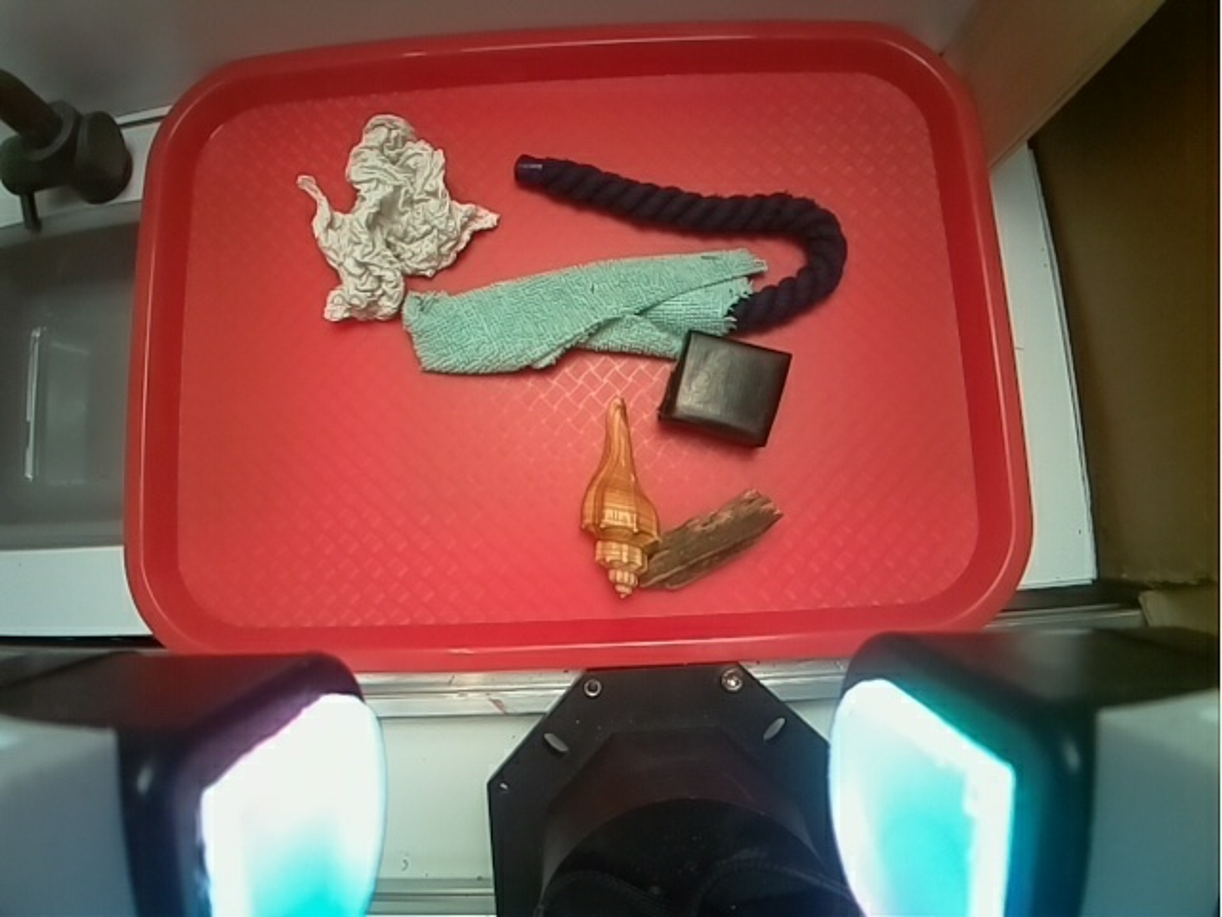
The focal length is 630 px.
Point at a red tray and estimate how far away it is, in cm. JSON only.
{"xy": [251, 537], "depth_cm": 29.0}
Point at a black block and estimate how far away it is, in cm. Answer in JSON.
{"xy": [726, 388], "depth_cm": 26.7}
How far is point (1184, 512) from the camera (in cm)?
23.4
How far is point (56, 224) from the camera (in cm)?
31.7
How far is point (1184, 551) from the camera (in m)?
0.235
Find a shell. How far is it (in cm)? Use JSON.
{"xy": [621, 501], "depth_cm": 26.6}
